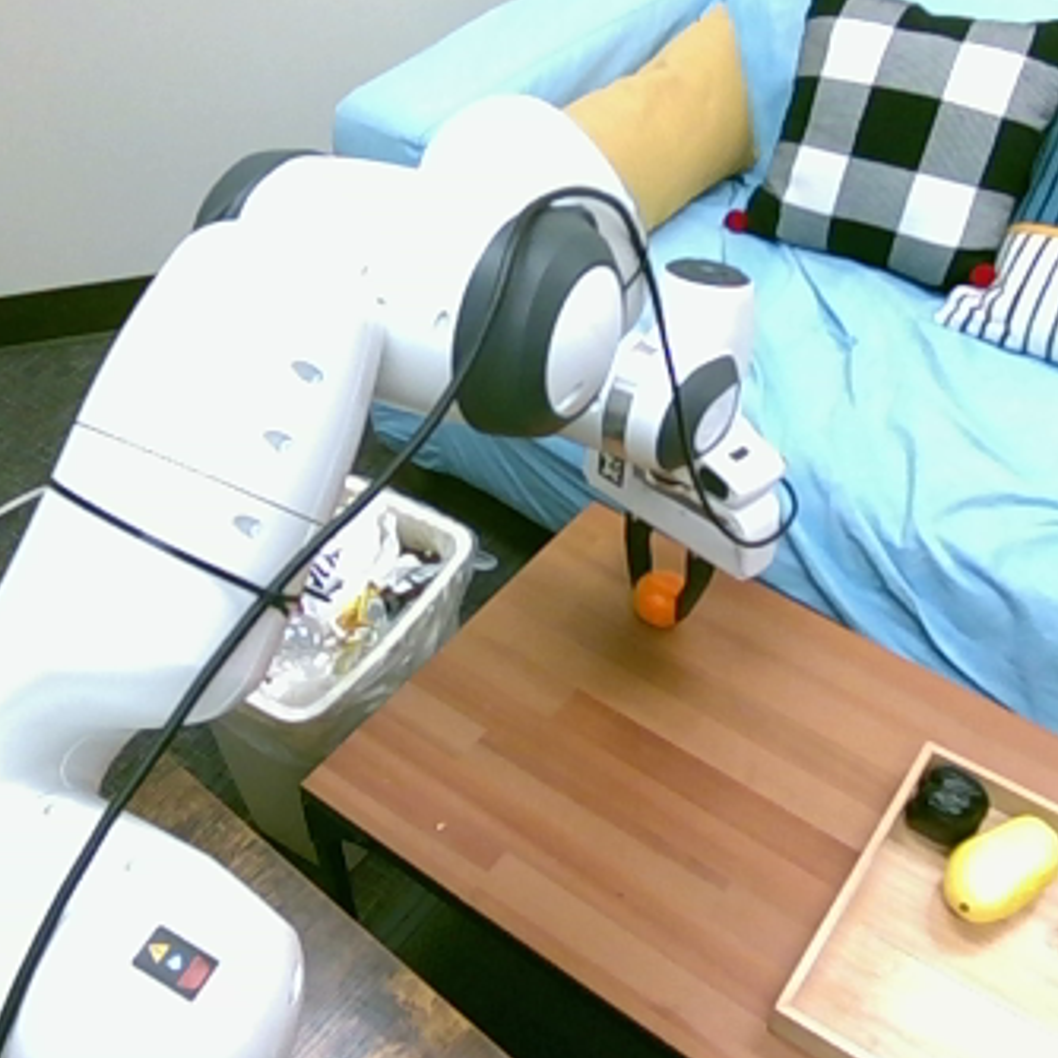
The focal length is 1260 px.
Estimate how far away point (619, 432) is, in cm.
94.8
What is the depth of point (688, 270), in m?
0.972
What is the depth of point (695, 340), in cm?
94.4
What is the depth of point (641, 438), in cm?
94.0
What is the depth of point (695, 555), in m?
1.126
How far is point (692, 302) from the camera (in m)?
0.957
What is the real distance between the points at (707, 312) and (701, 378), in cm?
6.2
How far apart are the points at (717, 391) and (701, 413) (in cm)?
2.2
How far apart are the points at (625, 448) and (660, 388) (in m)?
0.056
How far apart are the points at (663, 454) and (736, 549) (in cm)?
16.6
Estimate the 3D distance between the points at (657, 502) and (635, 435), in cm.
19.1
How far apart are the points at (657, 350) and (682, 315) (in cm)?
3.7
